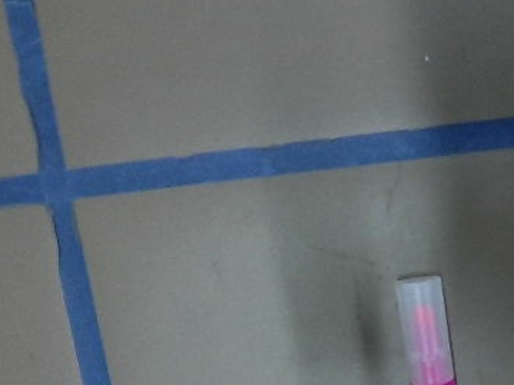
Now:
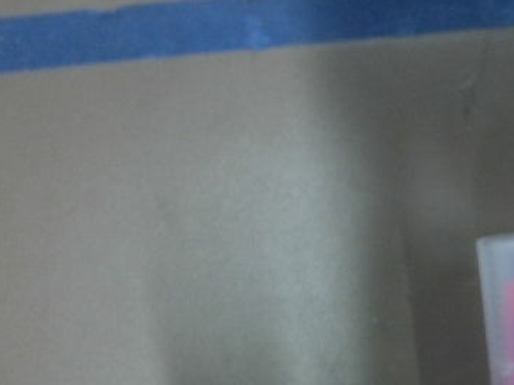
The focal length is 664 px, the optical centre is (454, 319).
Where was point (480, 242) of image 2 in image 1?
[396, 283]
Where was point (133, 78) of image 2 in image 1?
[198, 193]
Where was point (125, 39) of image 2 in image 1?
[193, 172]
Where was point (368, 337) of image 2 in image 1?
[335, 339]
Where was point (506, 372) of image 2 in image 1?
[413, 359]
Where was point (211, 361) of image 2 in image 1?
[242, 354]
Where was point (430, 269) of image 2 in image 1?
[370, 299]
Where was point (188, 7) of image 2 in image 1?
[229, 154]
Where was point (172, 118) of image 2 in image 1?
[220, 215]
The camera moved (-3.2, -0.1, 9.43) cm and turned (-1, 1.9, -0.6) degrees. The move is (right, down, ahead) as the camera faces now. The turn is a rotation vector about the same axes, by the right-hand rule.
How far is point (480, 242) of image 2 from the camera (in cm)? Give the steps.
Match in image 1: (396, 283)
Lens distortion: small
Corrected for the turn = (396, 283) rotated by (1, -1.9, 0.6) degrees = (374, 270)
Parallax in x = 374 − 480 = -106 px
Pixels from centre = 374 − 454 = -80 px
Depth = (focal length × move right − pixels from centre × move ahead) ÷ parallax = (664 × (-3.2) − (-80) × 9.43) ÷ (-106) = (-2124.8 − (-754.4)) ÷ (-106) = -1370.4 ÷ (-106) = 12.9 cm
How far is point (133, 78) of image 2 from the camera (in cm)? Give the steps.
Match in image 1: (198, 193)
Lens distortion: small
Corrected for the turn = (198, 193) rotated by (1, -1.9, 0.6) degrees = (173, 176)
Parallax in y = 176 − 78 = 98 px
Pixels from centre = 176 − 319 = -143 px
Depth = (focal length × move down − pixels from centre × move ahead) ÷ parallax = (664 × (-0.1) − (-143) × 9.43) ÷ 98 = (-66.4 − (-1348.49)) ÷ 98 = 1282.09 ÷ 98 = 13.1 cm
